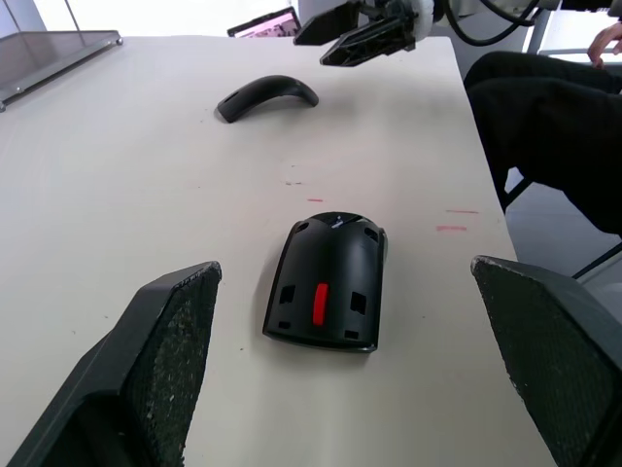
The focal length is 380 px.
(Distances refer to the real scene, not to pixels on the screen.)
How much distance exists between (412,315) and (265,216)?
0.128 meters

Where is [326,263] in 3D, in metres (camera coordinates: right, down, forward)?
(0.008, 0.015, 0.204)

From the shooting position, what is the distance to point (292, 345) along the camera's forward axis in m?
0.196

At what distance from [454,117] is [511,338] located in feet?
1.151

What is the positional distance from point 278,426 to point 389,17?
35.1 centimetres

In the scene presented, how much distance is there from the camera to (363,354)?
0.623 ft

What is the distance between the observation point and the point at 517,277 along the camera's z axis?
8.1cm

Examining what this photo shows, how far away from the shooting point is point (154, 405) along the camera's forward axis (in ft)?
0.208

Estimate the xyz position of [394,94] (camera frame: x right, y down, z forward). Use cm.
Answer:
(9.7, -16.4, 44.5)

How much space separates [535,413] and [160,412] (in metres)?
0.074

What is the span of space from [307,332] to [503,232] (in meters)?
0.156

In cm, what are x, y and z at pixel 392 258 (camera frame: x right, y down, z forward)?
(5.1, 1.4, 24.1)

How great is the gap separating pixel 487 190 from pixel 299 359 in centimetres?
19.9

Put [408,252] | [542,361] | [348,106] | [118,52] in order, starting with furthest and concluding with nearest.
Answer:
[118,52], [348,106], [408,252], [542,361]

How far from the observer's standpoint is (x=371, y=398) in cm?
17.2

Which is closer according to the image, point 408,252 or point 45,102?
point 408,252

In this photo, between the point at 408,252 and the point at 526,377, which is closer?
the point at 526,377

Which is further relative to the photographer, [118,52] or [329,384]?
[118,52]

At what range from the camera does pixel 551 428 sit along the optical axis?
73 mm

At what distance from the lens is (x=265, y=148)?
0.363 m

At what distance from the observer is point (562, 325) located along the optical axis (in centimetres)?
6.8

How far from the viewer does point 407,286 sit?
0.732ft

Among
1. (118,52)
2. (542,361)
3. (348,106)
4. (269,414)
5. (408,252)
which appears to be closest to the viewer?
(542,361)
